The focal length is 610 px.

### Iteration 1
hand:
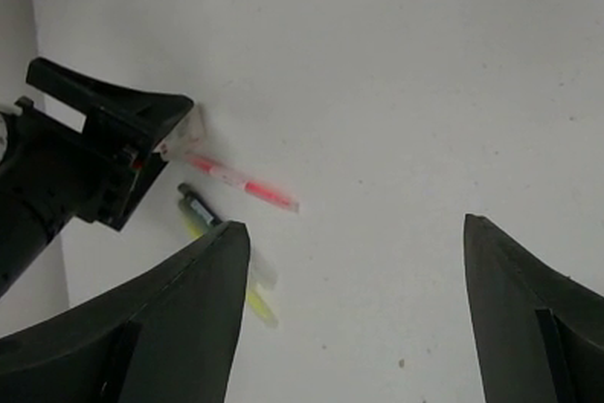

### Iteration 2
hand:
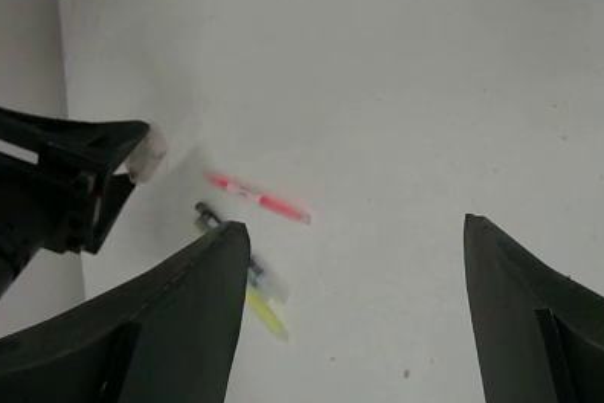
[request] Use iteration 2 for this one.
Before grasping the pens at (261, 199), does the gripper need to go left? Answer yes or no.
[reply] Yes.
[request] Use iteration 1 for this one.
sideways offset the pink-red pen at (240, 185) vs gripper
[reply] About 10.1 cm to the left.
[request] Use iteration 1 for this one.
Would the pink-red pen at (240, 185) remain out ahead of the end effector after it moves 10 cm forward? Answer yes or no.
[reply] Yes.
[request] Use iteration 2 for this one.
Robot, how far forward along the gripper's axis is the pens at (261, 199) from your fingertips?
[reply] Roughly 20.5 cm.
